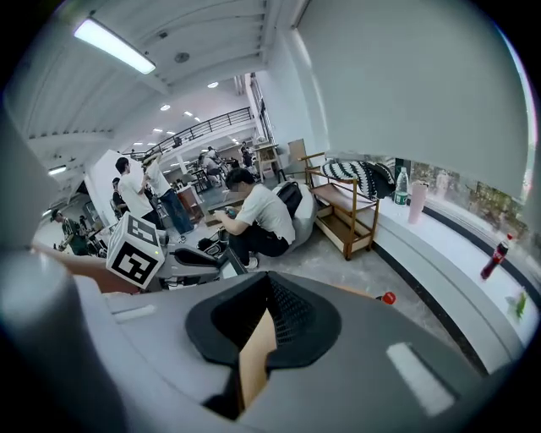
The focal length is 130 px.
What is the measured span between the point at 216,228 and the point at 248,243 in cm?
134.0

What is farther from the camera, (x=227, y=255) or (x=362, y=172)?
(x=362, y=172)

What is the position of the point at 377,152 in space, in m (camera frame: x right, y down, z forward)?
(0.888, -0.494, 0.818)

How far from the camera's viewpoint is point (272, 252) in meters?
1.03

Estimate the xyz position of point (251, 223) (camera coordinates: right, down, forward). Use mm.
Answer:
(-138, 84, 925)

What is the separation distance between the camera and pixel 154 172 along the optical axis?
1.61m

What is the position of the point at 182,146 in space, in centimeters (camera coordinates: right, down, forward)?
(-302.5, -225.1, 359.6)

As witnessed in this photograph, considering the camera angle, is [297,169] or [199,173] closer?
[297,169]

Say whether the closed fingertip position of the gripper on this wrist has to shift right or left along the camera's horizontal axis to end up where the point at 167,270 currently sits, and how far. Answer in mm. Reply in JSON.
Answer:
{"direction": "left", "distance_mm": 163}

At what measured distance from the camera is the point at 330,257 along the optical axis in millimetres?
1043

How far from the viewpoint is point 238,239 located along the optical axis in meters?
0.99

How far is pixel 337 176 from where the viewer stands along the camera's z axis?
28.88 inches

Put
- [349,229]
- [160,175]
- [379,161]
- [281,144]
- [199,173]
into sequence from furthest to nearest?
[199,173], [281,144], [160,175], [349,229], [379,161]

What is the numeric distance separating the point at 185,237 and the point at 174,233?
24.28 inches

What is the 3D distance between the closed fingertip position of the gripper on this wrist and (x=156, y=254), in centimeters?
15.1

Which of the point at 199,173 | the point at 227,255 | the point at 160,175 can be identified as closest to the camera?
the point at 227,255

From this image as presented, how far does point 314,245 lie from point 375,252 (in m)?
0.57

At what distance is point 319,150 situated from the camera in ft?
4.82

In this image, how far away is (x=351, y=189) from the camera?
1.10 metres

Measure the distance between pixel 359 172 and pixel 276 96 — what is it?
7.831 ft

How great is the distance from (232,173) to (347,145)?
1206 millimetres

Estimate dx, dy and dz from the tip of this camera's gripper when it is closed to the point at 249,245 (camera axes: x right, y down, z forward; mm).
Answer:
(-161, 221, 913)

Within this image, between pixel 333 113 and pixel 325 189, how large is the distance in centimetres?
87.5

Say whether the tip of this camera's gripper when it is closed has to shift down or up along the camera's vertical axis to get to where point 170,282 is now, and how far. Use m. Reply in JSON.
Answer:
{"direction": "down", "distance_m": 0.069}

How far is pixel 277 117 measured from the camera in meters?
2.40

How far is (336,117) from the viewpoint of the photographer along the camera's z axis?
110.2 centimetres

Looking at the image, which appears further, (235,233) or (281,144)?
(281,144)
